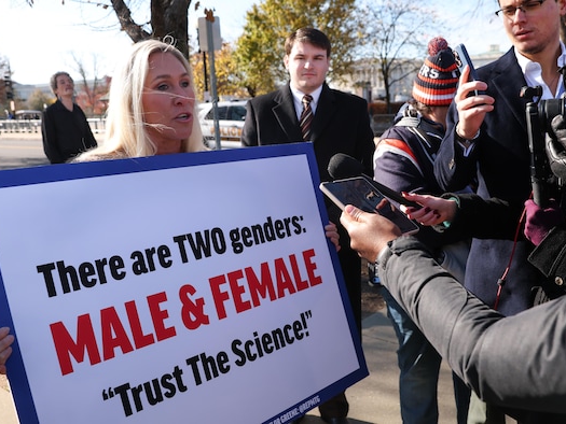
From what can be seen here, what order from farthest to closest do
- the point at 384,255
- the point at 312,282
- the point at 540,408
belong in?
1. the point at 312,282
2. the point at 384,255
3. the point at 540,408

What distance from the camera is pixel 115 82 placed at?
7.19 feet

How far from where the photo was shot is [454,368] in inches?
43.6

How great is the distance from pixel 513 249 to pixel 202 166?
1.21 m

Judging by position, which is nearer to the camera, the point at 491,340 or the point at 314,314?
the point at 491,340

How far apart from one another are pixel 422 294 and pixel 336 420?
2027 millimetres

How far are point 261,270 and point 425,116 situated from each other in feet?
4.34

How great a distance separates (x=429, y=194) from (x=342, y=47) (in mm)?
27333

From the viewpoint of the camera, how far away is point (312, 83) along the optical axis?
141 inches

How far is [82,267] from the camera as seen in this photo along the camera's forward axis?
149 centimetres

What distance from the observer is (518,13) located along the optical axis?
7.16ft

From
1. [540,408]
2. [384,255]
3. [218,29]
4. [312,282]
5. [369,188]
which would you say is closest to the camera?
[540,408]

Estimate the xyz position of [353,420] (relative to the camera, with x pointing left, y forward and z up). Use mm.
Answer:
(-392, 3038, -1163)

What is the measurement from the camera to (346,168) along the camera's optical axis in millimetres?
1735

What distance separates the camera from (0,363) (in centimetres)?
135

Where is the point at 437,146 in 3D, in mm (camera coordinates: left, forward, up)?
(-736, 2580, 311)

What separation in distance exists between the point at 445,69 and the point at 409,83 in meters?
51.6

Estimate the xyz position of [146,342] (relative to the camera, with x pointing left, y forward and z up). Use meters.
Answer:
(0.38, 1.55, -0.37)

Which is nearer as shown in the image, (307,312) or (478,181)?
(307,312)

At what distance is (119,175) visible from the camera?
1.61m

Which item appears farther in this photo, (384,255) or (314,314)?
(314,314)

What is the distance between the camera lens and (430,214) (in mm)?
2059

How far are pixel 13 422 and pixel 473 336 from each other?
9.87 feet
